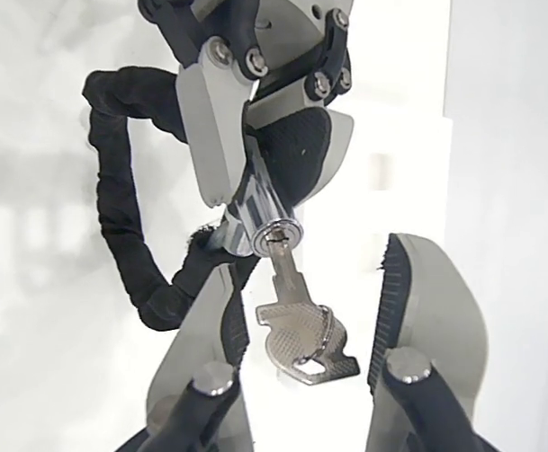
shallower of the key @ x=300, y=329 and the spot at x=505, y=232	key @ x=300, y=329
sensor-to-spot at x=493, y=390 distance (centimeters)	164.2
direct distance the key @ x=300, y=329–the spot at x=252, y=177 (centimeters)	6.1
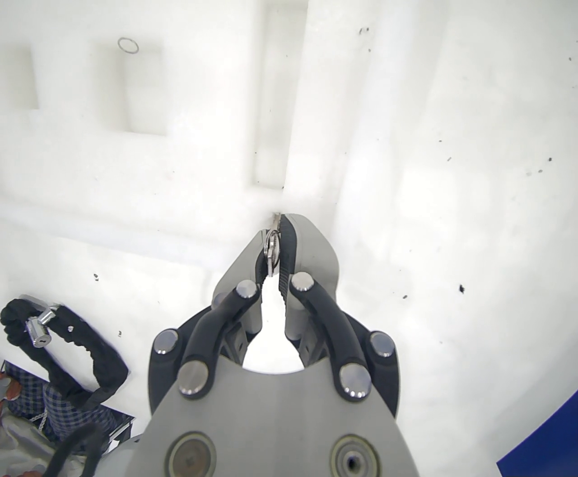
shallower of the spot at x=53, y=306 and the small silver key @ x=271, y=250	small silver key @ x=271, y=250
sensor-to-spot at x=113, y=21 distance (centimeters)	11.2
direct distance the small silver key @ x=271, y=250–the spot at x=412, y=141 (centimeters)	11.2
